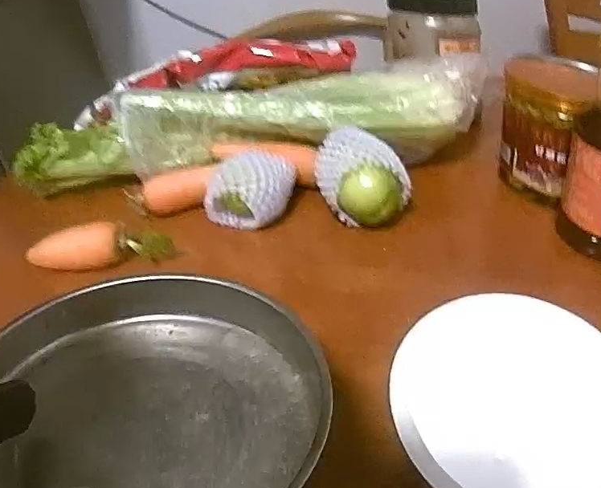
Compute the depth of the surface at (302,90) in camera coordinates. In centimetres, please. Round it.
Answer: Its depth is about 39cm.
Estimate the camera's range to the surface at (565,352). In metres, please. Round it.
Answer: About 0.19m from the camera.
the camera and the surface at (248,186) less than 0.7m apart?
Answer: Yes.
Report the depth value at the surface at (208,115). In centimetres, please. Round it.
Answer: Estimated at 38cm.
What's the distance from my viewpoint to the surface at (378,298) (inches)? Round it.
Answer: It's 11in away.
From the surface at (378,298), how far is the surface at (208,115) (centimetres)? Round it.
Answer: Looks like 19cm.
